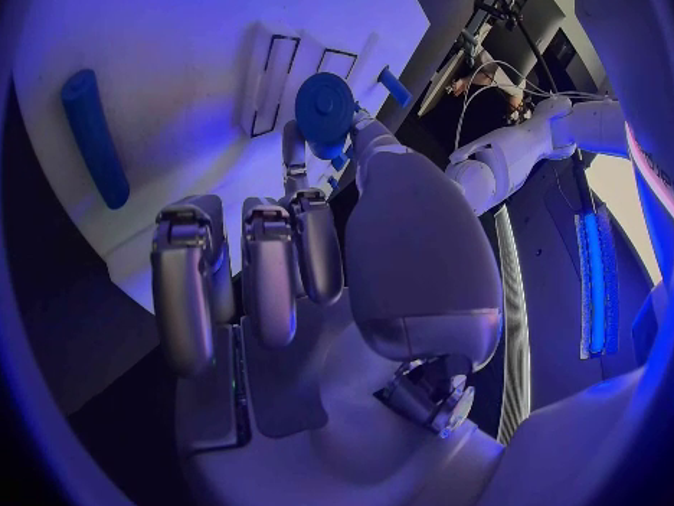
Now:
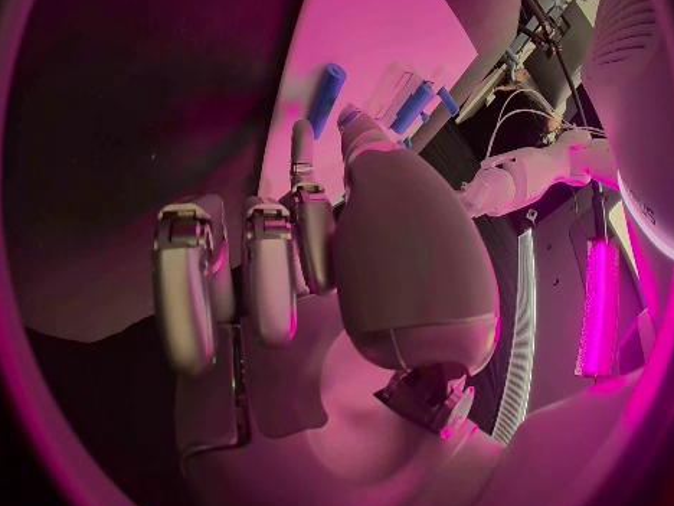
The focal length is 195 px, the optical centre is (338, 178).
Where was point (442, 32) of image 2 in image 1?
out of view
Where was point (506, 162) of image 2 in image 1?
[479, 150]
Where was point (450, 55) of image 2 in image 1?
[387, 17]
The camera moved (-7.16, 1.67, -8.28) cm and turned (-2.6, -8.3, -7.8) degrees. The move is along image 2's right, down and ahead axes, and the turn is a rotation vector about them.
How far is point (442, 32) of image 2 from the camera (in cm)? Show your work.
Same point in image 1: out of view, so can't triangulate
Depth ~ 17.5 cm
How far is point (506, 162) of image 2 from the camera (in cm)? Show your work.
Same point in image 1: (479, 150)
Lens distortion: too large to triangulate
Depth ~ 34.9 cm
